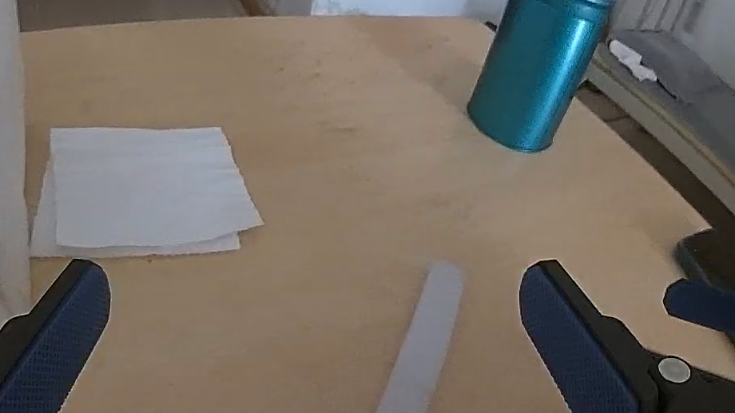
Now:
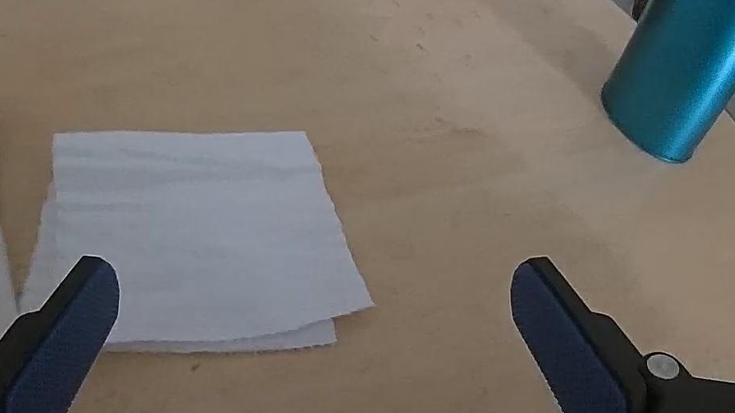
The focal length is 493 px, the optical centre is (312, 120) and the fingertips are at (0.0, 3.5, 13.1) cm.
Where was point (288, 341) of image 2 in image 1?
[208, 246]
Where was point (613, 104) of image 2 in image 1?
[475, 110]
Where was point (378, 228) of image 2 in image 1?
[271, 184]
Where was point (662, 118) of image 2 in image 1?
[516, 118]
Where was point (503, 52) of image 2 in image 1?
[384, 76]
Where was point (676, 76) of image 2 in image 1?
[523, 84]
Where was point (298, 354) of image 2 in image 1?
[215, 256]
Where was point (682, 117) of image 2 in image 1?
[532, 116]
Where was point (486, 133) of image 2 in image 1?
[362, 131]
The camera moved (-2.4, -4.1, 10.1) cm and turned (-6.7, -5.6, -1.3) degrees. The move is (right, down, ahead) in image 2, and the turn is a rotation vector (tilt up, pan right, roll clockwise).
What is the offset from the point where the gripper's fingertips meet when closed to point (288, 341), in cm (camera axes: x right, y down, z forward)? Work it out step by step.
In image 1: (208, 246)
Lens distortion: noticeable, but triangulation still works here
Corrected for the turn = (208, 246) rotated by (6.7, 5.6, 1.3) degrees = (257, 183)
Disparity in y = 183 − 341 = -158 px
Pixels from centre = 183 − 120 = 63 px
Depth = (focal length × move down − pixels from centre × move ahead) ÷ disparity = (493 × (-4.1) − 63 × 10.1) ÷ (-158) = (-2021.3 − 636.3) ÷ (-158) = -2657.6 ÷ (-158) = 16.8 cm
Right of the camera ≈ -0.9 cm
Down from the camera ≈ 8.1 cm
From the fingertips = (right, down, depth) − fingertips = (-0.9, 8.1, 16.8) − (0.0, 3.5, 13.1) = (-0.9, 4.6, 3.7) cm
Between the fingers? no
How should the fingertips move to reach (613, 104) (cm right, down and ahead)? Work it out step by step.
In image 1: (475, 110)
Lens distortion: too large to triangulate
Depth ≈ 28.7 cm
Right of the camera ≈ 20.3 cm
Down from the camera ≈ -1.1 cm
From the fingertips = (right, down, depth) − fingertips = (20.3, -1.1, 28.7) − (0.0, 3.5, 13.1) = (20.3, -4.6, 15.6) cm
Between the fingers? no
